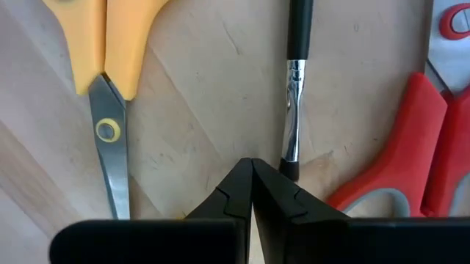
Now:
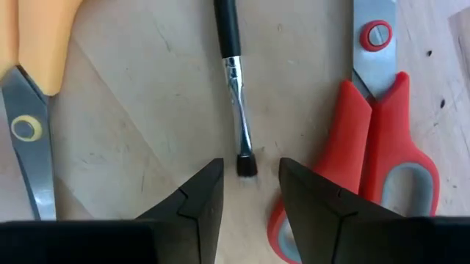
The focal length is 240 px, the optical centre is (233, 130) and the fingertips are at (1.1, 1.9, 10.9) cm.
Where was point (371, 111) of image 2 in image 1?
[447, 106]
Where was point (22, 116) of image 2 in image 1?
[105, 119]
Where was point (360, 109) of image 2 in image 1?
[432, 105]
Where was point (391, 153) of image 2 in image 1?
[466, 156]
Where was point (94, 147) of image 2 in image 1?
[163, 148]
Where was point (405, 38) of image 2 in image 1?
out of view
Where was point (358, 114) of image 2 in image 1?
[429, 110]
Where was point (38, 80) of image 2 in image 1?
[119, 86]
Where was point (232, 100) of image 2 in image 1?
[289, 104]
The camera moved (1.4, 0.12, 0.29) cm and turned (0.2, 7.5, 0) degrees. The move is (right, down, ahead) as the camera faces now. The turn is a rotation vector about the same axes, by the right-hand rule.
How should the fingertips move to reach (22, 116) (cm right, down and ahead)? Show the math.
In image 1: (105, 119)
Lens distortion: small
With the camera's turn undone = (105, 119) rotated by (-0.2, -7.5, 0) degrees = (61, 119)
Disparity in x = 61 − 22 = 39 px
Pixels from centre = 61 − 233 = -172 px
Depth = (focal length × move right − pixels from centre × move ahead) / disparity = (240 × 1.4 − (-172) × 0.29) / 39 = (336 − (-49.88)) / 39 = 385.88 / 39 = 9.9 cm
Right of the camera = (x − centre x) × depth / focal length = (22 − 233) × 9.9 / 240 = -8.7 cm
Down from the camera = (y − centre y) × depth / focal length = (116 − 130) × 9.9 / 240 = -0.6 cm
Offset = (right, down, depth) − fingertips = (-8.7, -0.6, 9.9) − (1.1, 1.9, 10.9) = (-9.8, -2.5, -1.0) cm
Would closing now pinch that exact spot? no
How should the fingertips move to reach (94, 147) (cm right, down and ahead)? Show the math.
In image 1: (163, 148)
Lens distortion: small
With the camera's turn undone = (163, 148) rotated by (-0.2, -7.5, 0) degrees = (127, 150)
Disparity in x = 127 − 94 = 33 px
Pixels from centre = 127 − 233 = -106 px
Depth = (focal length × move right − pixels from centre × move ahead) / disparity = (240 × 1.4 − (-106) × 0.29) / 33 = (336 − (-30.74)) / 33 = 366.74 / 33 = 11.1 cm
Right of the camera = (x − centre x) × depth / focal length = (94 − 233) × 11.1 / 240 = -6.4 cm
Down from the camera = (y − centre y) × depth / focal length = (147 − 130) × 11.1 / 240 = 0.8 cm
Offset = (right, down, depth) − fingertips = (-6.4, 0.8, 11.1) − (1.1, 1.9, 10.9) = (-7.5, -1.1, 0.2) cm
Would closing now pinch that exact spot? no
